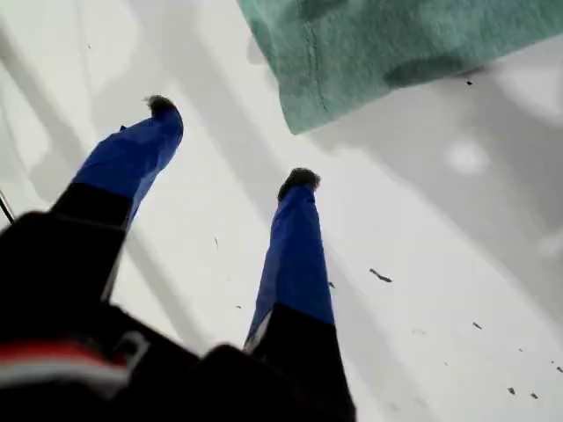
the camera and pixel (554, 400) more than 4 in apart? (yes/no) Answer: yes
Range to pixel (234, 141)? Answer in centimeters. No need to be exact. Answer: approx. 22 cm
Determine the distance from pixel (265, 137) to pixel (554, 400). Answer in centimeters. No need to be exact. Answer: approx. 18 cm
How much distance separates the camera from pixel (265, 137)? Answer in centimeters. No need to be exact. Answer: approx. 21 cm
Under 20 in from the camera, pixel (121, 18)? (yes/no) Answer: yes
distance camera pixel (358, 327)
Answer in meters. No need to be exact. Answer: approx. 0.24 m
